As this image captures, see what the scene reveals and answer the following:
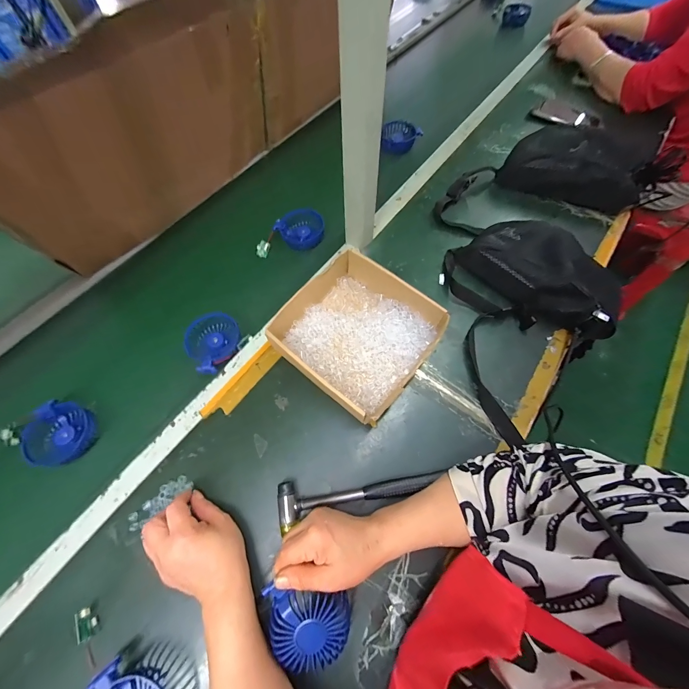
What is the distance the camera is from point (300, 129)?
28.76 inches

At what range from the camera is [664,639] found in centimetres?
16.2

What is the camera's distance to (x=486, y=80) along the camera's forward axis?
1021mm

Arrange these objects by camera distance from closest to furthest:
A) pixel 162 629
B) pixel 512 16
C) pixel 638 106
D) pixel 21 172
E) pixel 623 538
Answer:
pixel 623 538
pixel 162 629
pixel 21 172
pixel 638 106
pixel 512 16

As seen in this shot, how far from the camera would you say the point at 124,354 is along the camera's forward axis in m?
0.66

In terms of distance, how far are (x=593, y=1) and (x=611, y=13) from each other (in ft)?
0.46

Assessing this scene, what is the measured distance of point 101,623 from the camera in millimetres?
341

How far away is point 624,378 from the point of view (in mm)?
1140

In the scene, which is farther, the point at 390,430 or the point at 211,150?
the point at 211,150

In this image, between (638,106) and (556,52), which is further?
(556,52)

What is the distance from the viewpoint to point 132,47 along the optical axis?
14.84 inches

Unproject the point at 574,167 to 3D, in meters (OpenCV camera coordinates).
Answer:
(0.441, -0.340, 0.564)

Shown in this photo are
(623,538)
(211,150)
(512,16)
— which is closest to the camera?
(623,538)

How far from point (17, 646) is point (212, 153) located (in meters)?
0.78

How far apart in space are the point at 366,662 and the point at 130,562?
0.30m

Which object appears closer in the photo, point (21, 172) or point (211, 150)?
point (21, 172)

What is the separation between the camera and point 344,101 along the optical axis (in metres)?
0.37

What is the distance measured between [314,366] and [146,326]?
1.557 feet

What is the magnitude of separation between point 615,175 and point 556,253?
266 millimetres

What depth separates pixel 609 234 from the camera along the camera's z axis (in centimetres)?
57.9

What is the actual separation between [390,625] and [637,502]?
0.29m

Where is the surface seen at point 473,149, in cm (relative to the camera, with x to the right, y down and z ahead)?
(30.1, -45.7, 68.7)

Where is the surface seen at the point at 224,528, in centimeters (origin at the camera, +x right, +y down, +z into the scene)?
(-14.3, 21.8, 34.8)
